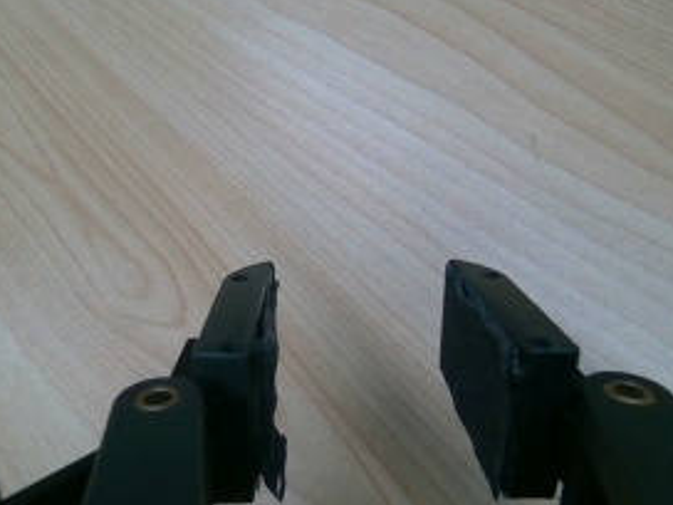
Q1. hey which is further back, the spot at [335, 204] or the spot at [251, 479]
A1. The spot at [335, 204].

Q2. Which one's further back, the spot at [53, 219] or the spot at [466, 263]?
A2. The spot at [53, 219].

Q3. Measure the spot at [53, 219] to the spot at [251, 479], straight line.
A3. About 12.1 centimeters.

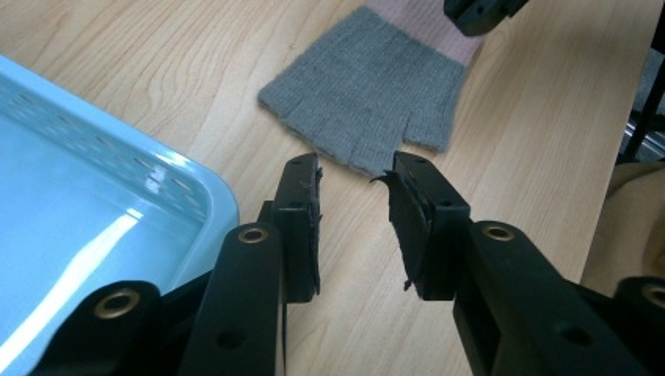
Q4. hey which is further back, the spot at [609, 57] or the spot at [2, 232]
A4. The spot at [609, 57].

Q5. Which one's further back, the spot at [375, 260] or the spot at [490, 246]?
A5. The spot at [375, 260].

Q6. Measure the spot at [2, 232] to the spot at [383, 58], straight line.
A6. About 23.5 centimeters.

